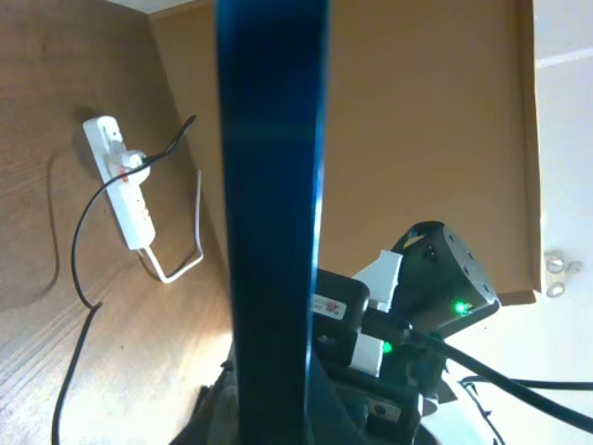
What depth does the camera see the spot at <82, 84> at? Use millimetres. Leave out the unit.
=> 586
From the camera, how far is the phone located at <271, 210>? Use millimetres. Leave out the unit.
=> 47
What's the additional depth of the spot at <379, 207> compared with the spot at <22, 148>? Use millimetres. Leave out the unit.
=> 521
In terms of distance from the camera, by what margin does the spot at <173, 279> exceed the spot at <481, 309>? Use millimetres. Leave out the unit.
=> 507
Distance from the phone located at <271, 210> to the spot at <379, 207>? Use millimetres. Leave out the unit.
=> 943
